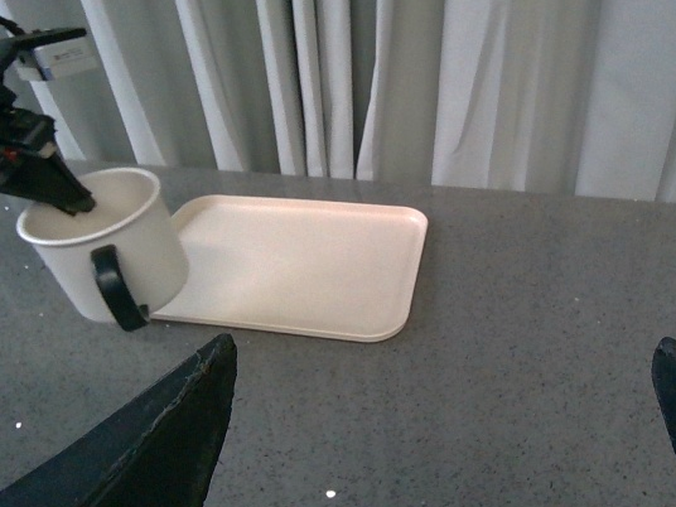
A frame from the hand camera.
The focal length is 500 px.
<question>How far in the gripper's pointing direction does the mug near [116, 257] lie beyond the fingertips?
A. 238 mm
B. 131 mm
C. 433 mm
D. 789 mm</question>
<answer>A. 238 mm</answer>
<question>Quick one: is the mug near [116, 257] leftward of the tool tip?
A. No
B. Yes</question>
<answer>B. Yes</answer>
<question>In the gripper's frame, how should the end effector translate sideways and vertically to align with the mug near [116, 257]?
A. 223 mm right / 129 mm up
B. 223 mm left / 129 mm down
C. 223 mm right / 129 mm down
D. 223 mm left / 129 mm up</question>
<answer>B. 223 mm left / 129 mm down</answer>
